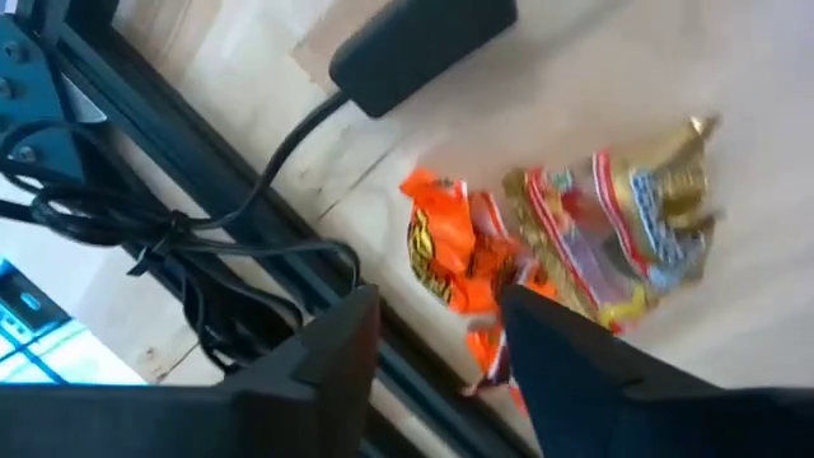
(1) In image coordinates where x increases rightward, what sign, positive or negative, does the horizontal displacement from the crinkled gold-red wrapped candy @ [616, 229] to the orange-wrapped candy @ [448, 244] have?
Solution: negative
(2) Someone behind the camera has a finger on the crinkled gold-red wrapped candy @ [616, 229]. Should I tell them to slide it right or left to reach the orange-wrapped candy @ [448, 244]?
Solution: left
